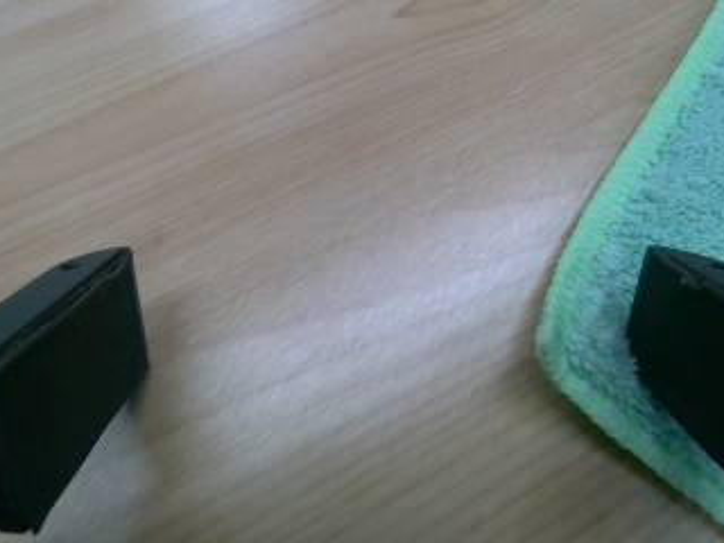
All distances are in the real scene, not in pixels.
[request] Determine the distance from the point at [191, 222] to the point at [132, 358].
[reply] Roughly 36 millimetres.
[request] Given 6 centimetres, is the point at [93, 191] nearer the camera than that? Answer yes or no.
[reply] No
